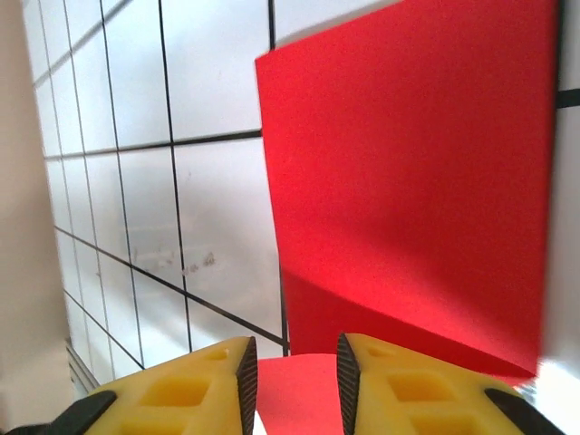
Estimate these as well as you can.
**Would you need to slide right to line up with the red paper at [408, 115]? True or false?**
true

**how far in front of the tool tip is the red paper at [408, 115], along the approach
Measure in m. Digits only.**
0.046

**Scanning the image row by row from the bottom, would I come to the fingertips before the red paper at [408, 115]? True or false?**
true

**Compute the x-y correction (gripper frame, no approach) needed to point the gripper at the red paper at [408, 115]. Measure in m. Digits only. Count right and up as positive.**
[0.035, 0.052]

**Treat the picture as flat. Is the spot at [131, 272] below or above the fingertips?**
above

